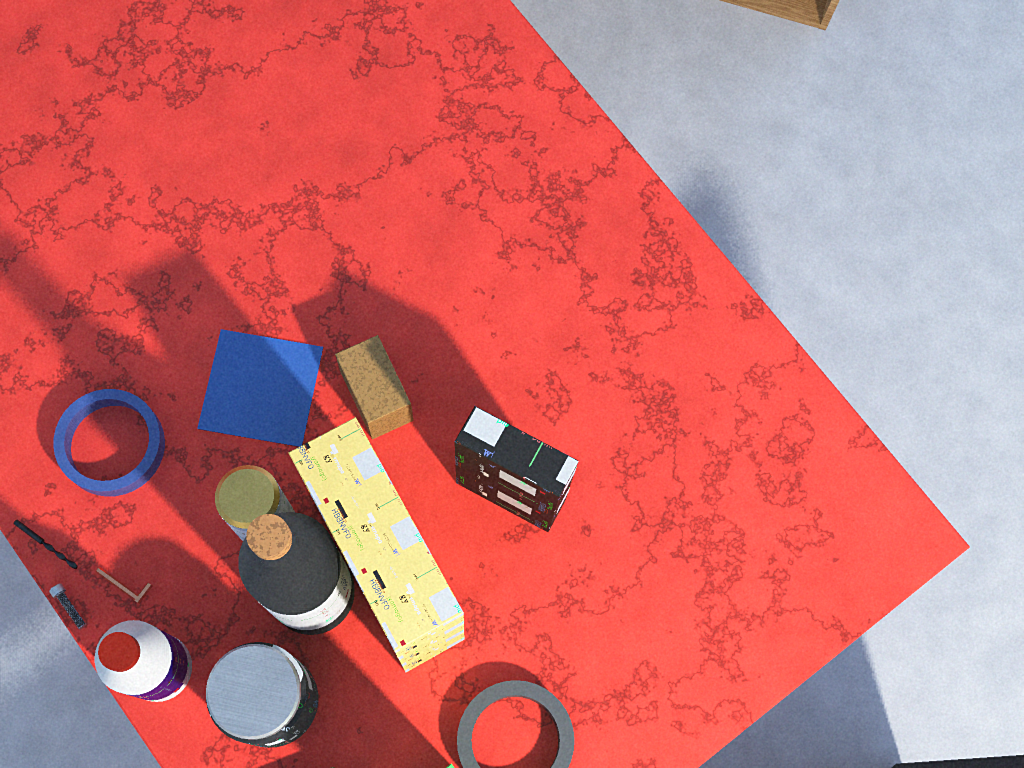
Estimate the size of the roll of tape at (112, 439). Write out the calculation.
Physical size ≈ 9.4 cm
Endpoints: (71, 480), (147, 405)
Apparent size = √((147 - 71)² + (480 - 405)²) = 107 px
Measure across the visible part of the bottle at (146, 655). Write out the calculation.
Physical size ≈ 5.6 cm
Endpoints: (127, 694), (159, 630)
Apparent size = √((159 - 127)² + (694 - 630)²) = 72 px
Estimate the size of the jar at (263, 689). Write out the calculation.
Physical size ≈ 7.9 cm
Endpoints: (250, 744), (274, 645)
Apparent size = √((274 - 250)² + (744 - 645)²) = 102 px
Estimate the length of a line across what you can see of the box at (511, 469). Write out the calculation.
Physical size ≈ 9.9 cm
Endpoints: (456, 440), (565, 497)
Apparent size = √((565 - 456)² + (497 - 440)²) = 123 px
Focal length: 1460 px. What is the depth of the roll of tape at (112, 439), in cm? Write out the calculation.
Distance = focal length · physical size / apparent size = 1460 · 9.4 / 107 = 128.3 cm
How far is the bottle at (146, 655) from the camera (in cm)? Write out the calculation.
Distance = focal length · physical size / apparent size = 1460 · 5.6 / 72 = 113.6 cm
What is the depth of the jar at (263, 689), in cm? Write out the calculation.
Distance = focal length · physical size / apparent size = 1460 · 7.9 / 102 = 113.1 cm
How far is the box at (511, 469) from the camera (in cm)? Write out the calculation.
Distance = focal length · physical size / apparent size = 1460 · 9.9 / 123 = 117.5 cm
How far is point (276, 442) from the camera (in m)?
1.343
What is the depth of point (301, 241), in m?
1.399
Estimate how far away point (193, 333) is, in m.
1.371
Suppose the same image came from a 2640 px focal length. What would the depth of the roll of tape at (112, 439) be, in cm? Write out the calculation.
Distance = focal length · physical size / apparent size = 2640 · 9.4 / 107 = 231.9 cm
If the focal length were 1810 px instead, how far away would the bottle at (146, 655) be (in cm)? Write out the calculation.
Distance = focal length · physical size / apparent size = 1810 · 5.6 / 72 = 140.8 cm
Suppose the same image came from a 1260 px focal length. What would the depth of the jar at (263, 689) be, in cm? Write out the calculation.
Distance = focal length · physical size / apparent size = 1260 · 7.9 / 102 = 97.6 cm
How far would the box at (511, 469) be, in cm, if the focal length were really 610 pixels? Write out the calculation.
Distance = focal length · physical size / apparent size = 610 · 9.9 / 123 = 49.1 cm
